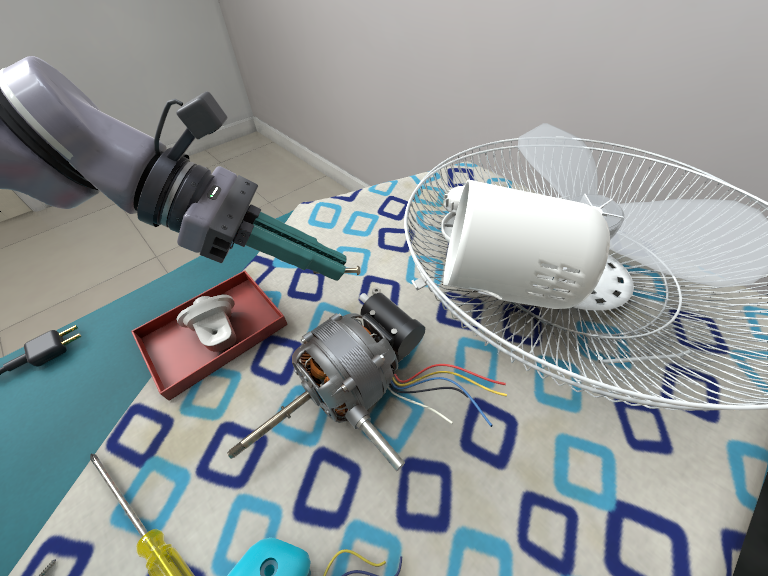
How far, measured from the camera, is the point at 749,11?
1.933 ft

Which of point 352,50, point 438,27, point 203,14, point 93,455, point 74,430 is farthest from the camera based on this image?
point 203,14

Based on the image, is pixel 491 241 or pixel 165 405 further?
pixel 165 405

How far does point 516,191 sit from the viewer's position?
0.30 metres

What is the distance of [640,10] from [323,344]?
36.58 inches

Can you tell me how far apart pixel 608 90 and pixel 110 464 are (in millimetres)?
1112

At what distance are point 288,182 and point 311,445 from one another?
1.88m

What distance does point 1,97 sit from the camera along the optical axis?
8.78 inches

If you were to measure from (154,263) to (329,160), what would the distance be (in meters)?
1.03

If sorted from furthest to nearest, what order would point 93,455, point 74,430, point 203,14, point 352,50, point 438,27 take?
point 203,14
point 352,50
point 438,27
point 74,430
point 93,455

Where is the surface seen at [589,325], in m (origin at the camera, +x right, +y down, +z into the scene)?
(0.238, 0.044, 0.392)

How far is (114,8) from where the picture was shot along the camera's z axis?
1.63 meters

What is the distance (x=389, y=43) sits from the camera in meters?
1.19

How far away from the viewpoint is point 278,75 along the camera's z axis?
183.2 centimetres

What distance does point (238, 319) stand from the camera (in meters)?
0.41

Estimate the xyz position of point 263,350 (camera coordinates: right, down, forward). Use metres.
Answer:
(-0.136, 0.071, 0.381)

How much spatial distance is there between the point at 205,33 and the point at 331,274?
233.5 cm

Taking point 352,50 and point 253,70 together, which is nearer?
point 352,50

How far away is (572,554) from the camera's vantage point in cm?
25.7

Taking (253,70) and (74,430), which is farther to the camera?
(253,70)

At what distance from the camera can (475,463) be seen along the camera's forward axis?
0.985 feet

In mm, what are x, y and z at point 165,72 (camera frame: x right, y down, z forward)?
(-1228, -1211, 1897)

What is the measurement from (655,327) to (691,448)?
135 mm
